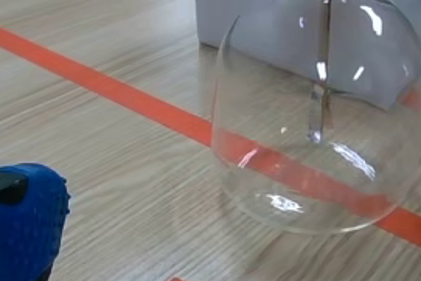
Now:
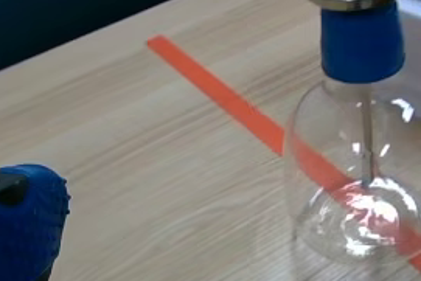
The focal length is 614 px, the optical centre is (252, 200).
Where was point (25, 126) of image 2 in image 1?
out of view
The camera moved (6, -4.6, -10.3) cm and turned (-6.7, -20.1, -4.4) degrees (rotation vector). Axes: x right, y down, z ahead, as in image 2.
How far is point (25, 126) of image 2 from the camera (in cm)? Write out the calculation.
Same point in image 1: out of view, so can't triangulate
Depth ≈ 50.7 cm
